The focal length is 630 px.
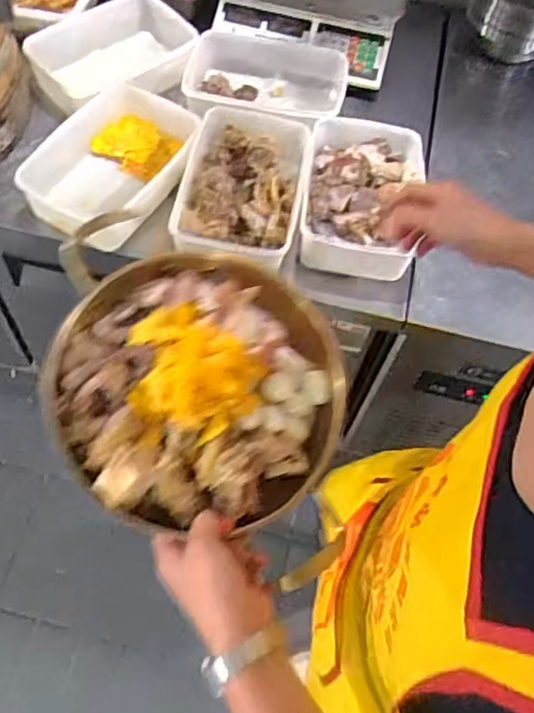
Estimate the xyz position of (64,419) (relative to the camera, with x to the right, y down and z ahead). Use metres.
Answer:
(-0.177, 0.054, 0.558)

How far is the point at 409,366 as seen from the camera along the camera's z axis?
3.539ft

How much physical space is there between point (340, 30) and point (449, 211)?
0.627 metres

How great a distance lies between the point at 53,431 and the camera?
0.558m

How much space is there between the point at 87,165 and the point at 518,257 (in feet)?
2.110

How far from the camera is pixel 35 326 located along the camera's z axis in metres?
1.227

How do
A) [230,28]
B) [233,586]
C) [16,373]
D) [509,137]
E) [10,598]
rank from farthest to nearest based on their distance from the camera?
[16,373] → [10,598] → [509,137] → [230,28] → [233,586]

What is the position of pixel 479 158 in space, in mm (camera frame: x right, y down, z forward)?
(423, -394, 1242)

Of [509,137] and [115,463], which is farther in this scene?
[509,137]

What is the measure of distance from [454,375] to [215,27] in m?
0.720

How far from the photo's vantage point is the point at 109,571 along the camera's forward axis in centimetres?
142.6

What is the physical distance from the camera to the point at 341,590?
2.106 ft

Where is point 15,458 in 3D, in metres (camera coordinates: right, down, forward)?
(-0.586, 0.235, 1.486)

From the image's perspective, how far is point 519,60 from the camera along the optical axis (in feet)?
3.797

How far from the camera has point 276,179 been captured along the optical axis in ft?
3.058

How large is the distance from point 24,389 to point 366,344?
3.163 ft

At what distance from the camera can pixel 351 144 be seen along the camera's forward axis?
3.237ft

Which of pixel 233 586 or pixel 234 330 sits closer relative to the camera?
pixel 233 586

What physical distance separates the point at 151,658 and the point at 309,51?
123.6 centimetres

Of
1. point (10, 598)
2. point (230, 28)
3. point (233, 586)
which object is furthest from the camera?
point (10, 598)

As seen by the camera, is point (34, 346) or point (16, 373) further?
point (16, 373)

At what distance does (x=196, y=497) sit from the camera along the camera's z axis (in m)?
0.537

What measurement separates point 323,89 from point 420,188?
51.8 centimetres
